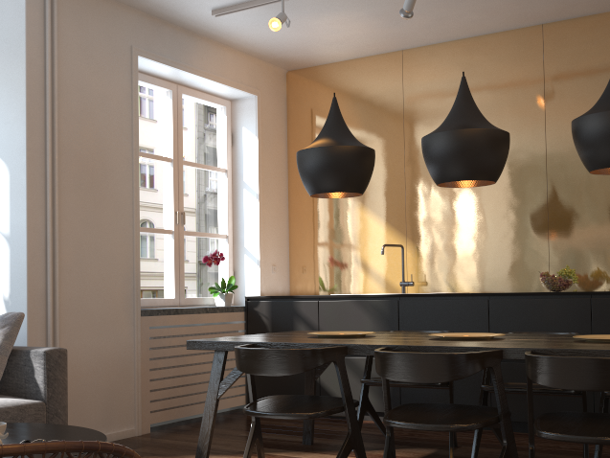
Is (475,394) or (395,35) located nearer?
(475,394)

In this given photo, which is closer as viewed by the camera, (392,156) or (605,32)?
(605,32)

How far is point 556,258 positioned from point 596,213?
401 millimetres

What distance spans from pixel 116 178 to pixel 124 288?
27.8 inches

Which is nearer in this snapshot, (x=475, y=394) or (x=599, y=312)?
(x=599, y=312)

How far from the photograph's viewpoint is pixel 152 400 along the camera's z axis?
5.51 m

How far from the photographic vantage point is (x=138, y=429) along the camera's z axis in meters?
5.37

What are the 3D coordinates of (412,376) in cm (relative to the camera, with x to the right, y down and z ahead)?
(41, 57, 327)

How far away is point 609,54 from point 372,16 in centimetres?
163

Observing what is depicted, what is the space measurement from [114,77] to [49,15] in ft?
2.06

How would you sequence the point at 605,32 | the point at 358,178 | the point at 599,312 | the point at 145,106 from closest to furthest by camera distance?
the point at 358,178, the point at 599,312, the point at 605,32, the point at 145,106

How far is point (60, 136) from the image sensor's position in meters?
4.96

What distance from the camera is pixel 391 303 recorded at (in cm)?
588

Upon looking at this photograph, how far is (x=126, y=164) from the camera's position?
5445mm

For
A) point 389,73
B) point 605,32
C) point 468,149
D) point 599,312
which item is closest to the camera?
point 468,149

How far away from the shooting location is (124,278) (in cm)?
536

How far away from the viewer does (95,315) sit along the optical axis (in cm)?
511

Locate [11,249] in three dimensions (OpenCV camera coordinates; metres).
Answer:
(-1.68, 0.12, 4.75)

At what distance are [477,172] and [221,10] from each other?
244 cm

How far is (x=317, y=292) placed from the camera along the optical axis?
698cm

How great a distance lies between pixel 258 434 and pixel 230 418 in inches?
86.5

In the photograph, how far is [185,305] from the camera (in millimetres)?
6255

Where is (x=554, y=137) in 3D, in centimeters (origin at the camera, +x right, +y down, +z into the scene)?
(175, -64, 610)
